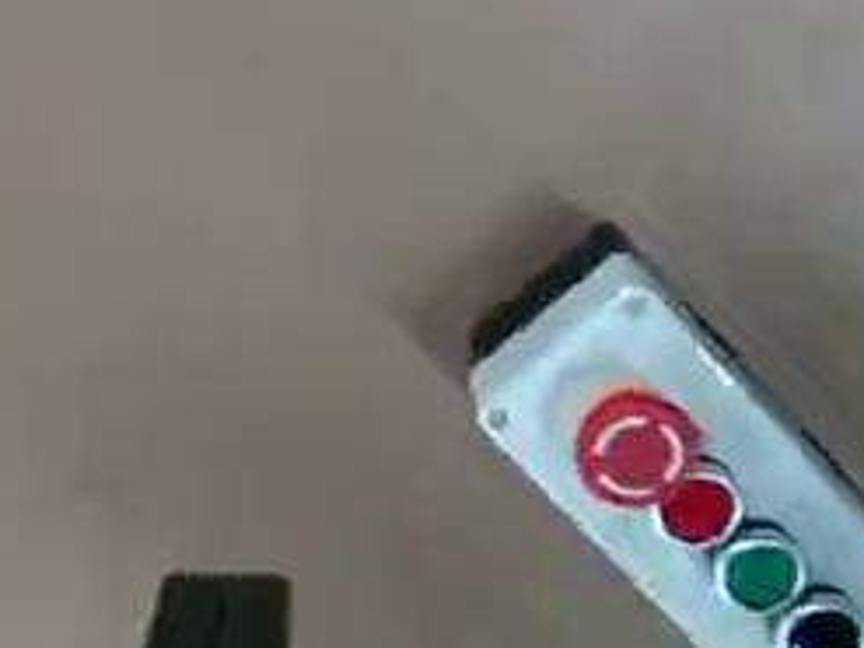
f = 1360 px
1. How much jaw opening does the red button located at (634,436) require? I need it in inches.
1.5 inches
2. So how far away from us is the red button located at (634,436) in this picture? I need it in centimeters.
41.8 centimeters
